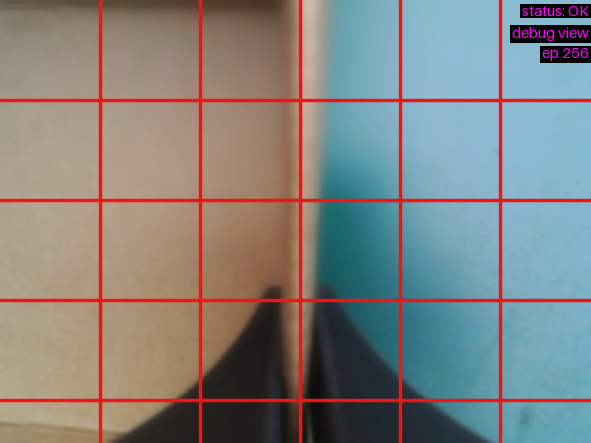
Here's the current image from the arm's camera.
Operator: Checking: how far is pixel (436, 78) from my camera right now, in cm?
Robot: 29 centimetres.
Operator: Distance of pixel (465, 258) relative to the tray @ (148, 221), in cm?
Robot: 18 centimetres.
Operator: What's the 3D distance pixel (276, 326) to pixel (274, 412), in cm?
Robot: 3 centimetres.
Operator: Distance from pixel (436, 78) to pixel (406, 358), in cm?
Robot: 17 centimetres.
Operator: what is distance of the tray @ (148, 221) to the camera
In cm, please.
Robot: 18 centimetres.
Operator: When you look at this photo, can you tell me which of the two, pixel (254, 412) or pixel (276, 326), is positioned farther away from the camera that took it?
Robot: Pixel (276, 326).
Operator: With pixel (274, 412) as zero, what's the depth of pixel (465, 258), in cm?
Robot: 20 centimetres.
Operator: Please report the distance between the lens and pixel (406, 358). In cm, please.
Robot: 27 centimetres.
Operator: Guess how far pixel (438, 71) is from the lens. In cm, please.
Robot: 29 centimetres.
